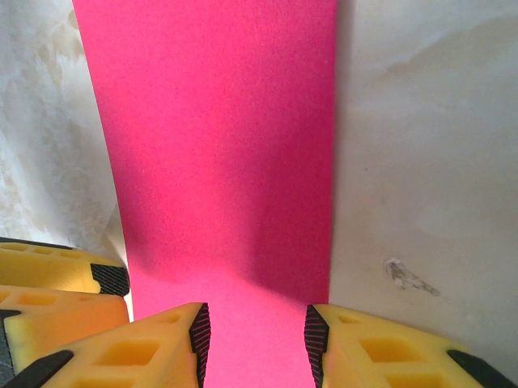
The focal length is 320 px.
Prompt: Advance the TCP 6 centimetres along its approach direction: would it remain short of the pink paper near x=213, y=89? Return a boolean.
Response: False

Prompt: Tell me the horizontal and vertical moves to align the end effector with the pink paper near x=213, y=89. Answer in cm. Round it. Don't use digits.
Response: Left one centimetre and up six centimetres.

